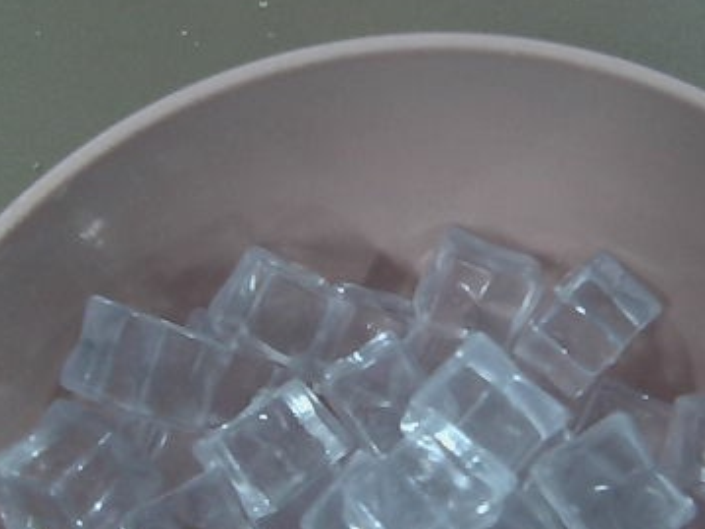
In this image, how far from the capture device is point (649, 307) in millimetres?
202

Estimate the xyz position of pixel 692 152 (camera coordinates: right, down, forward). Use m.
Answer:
(0.064, -0.021, 0.171)

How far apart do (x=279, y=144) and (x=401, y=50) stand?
0.032 meters

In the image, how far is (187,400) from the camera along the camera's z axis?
0.621ft

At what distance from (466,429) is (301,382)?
0.041 metres

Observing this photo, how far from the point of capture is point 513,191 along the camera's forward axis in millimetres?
201

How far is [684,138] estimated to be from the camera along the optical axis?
0.169 m

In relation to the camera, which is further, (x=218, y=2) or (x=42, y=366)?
(x=218, y=2)

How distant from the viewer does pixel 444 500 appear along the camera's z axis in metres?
0.166

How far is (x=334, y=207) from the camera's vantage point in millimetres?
206

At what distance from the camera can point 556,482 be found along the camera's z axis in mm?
171

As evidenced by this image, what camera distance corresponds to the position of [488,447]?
0.571 feet

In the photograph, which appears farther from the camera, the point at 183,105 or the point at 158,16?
the point at 158,16

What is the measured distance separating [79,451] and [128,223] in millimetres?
46

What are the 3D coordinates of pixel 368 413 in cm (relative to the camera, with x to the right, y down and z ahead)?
(0.3, 3.2, 19.6)

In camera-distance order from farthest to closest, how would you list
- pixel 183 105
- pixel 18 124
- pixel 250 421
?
pixel 18 124 → pixel 250 421 → pixel 183 105

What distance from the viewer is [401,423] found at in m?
0.194

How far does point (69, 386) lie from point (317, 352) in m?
0.052

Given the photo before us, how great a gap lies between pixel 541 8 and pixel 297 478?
0.564ft

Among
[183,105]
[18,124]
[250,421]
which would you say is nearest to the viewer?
[183,105]

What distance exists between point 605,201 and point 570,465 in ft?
0.189

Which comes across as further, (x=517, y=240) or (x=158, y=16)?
(x=158, y=16)

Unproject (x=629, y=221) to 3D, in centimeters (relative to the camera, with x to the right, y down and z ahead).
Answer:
(6.0, -0.9, 19.6)
